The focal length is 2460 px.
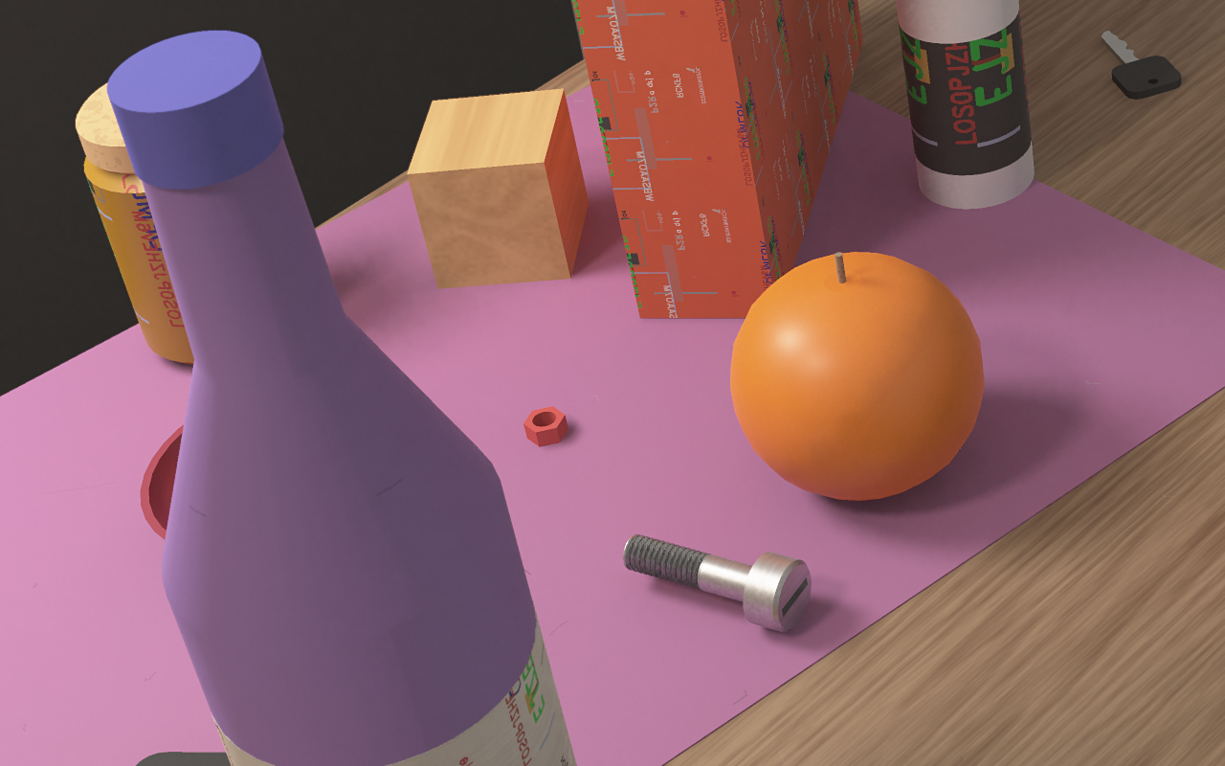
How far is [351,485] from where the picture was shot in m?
0.499

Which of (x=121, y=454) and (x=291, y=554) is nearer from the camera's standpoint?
(x=291, y=554)

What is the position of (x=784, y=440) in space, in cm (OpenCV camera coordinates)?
(5.3, 1.8, 76.5)

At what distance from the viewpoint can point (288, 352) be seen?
0.489m

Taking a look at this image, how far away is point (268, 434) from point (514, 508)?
33.7 cm

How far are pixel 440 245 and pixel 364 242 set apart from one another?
60 millimetres

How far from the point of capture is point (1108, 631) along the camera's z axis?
0.732 metres

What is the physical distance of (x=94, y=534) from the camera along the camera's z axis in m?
0.858

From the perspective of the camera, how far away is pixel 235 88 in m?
0.458

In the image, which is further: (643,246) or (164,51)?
(643,246)

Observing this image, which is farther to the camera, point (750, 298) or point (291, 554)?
point (750, 298)

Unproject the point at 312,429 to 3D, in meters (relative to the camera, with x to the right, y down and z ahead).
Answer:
(-0.060, 0.009, 0.494)

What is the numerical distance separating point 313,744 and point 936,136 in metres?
0.459

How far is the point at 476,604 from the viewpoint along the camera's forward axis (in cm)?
51.8

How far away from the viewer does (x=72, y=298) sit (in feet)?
4.452

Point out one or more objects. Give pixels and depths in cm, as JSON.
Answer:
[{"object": "cube", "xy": [500, 189], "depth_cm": 91.1}, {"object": "nut", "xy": [545, 426], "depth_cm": 84.9}]

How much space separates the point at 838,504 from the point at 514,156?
0.198m

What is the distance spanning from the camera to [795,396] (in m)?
0.757
